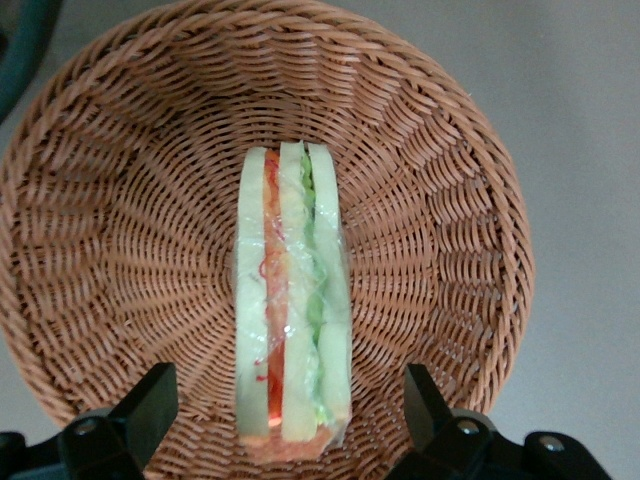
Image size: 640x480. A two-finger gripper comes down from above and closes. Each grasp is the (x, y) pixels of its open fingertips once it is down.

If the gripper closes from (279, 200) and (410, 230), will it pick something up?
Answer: No

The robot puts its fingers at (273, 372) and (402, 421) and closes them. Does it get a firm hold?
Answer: No

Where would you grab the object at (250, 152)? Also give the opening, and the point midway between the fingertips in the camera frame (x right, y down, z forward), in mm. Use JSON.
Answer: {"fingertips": [[224, 300], [373, 292]], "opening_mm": 69, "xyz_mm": [-11, 23, 177]}

